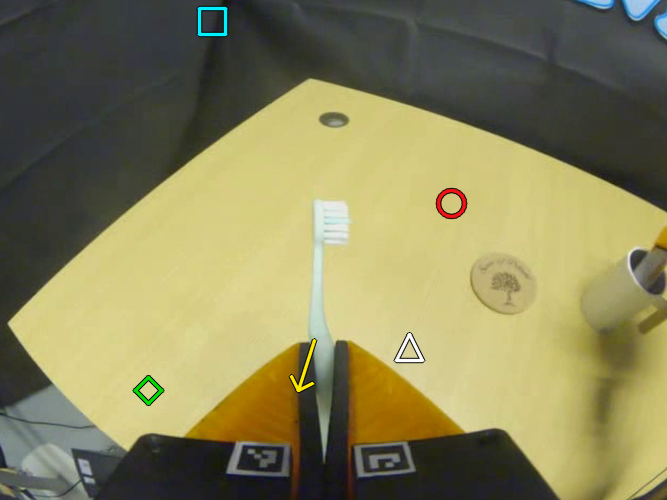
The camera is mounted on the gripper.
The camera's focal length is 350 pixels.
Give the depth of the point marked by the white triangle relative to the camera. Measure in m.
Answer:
0.377 m
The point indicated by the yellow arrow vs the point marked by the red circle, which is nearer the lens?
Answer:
The point indicated by the yellow arrow
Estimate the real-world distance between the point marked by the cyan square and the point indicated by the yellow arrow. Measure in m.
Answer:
1.137 m
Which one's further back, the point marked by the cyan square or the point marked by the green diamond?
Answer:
The point marked by the cyan square
